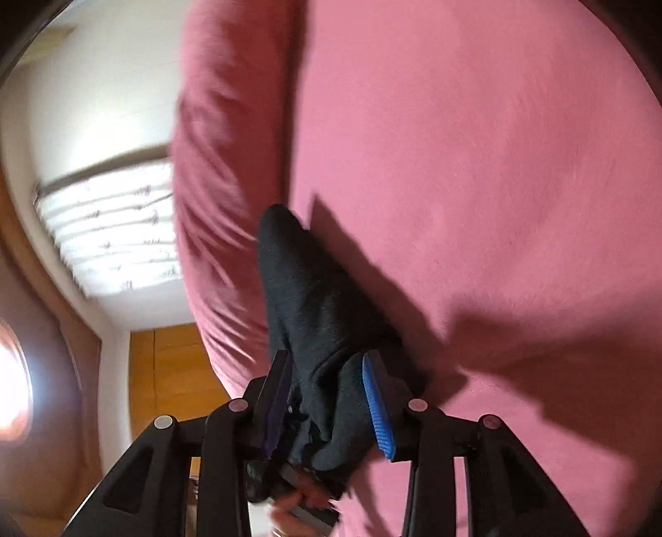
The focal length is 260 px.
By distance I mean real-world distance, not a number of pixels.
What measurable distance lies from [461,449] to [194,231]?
1.514 ft

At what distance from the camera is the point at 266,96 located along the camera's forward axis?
281mm

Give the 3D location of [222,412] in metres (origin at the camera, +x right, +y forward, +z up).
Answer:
(-0.035, 0.074, -0.043)

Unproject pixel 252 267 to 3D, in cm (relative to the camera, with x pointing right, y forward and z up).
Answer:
(-13.2, 44.5, 3.4)

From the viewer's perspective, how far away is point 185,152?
1.058 ft

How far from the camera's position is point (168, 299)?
6.883ft

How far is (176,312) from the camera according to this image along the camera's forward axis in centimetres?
223.8

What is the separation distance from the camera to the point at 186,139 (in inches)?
12.24

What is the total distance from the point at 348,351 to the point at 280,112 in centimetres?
33.2

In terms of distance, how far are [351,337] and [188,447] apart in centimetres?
12.1

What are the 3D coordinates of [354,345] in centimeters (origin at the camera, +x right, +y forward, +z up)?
(1.8, 16.4, -3.8)

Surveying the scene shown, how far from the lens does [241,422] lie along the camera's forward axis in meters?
0.074

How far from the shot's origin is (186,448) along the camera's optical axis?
0.064 metres

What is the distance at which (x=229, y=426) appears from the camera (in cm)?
6.8

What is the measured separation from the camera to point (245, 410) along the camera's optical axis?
77 mm
